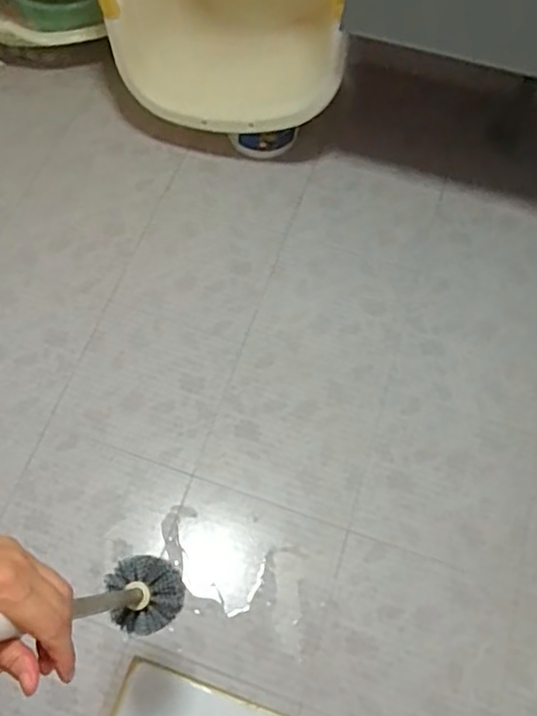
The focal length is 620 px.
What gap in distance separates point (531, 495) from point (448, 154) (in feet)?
2.54

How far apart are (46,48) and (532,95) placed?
1.08 meters

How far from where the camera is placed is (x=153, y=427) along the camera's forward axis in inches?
45.01

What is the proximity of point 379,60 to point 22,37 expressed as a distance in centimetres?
79.6

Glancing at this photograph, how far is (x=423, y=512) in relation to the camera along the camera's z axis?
113.6 cm

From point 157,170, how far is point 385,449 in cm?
77.9

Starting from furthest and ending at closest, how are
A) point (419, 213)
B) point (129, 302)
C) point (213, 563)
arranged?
point (419, 213) > point (129, 302) > point (213, 563)

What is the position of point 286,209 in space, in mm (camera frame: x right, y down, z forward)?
(28, -314, 1374)

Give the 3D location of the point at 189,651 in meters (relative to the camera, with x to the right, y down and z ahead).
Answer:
(-0.136, 0.493, 0.981)

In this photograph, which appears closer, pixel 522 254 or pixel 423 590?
pixel 423 590

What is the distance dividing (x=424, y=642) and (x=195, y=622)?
1.254 feet

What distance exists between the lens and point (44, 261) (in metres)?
1.25

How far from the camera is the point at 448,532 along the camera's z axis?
112.2cm

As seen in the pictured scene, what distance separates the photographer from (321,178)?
141.6 centimetres

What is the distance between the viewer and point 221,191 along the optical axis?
1.39 meters

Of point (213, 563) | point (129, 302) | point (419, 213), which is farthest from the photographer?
point (419, 213)

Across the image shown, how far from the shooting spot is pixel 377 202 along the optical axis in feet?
4.64

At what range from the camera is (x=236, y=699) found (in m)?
0.96

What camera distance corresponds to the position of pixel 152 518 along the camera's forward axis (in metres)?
1.07

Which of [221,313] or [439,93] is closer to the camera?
[221,313]

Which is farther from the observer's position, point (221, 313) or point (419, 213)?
point (419, 213)

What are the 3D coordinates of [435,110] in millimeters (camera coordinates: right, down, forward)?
(355, -536, 1454)

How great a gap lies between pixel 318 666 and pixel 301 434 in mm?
406
